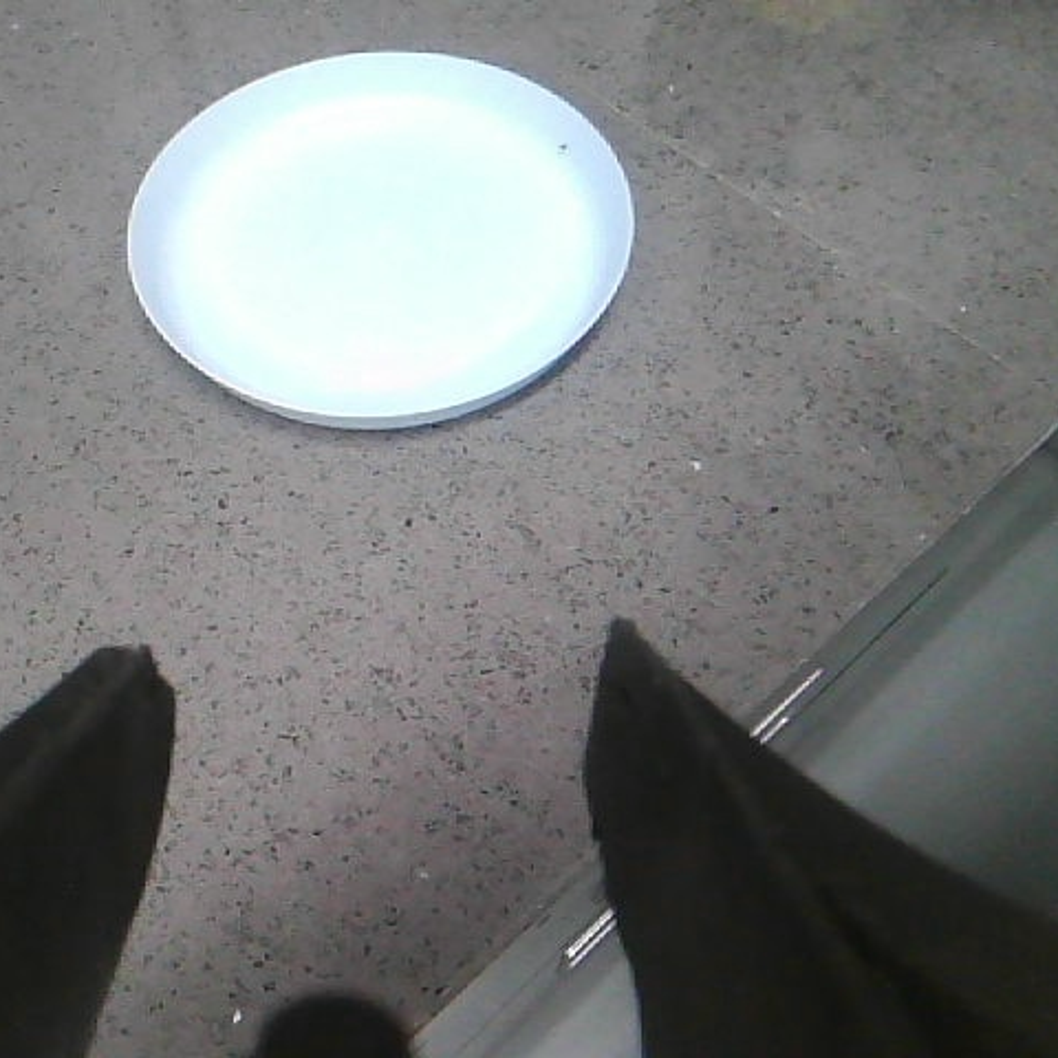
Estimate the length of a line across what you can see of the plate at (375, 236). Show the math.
True size ≈ 18.1 cm
Edge pixels: (128, 240), (631, 240)
Apparent size = 631 - 128 = 503 px
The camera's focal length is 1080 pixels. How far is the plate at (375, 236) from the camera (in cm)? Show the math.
Depth = focal length * true size / apparent size = 1080 * 18.1 / 503 = 38.9 cm
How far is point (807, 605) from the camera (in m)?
0.324
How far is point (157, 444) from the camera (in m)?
0.368
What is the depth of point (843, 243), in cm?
40.0
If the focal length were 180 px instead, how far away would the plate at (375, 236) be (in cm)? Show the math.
Depth = focal length * true size / apparent size = 180 * 18.1 / 503 = 6.5 cm
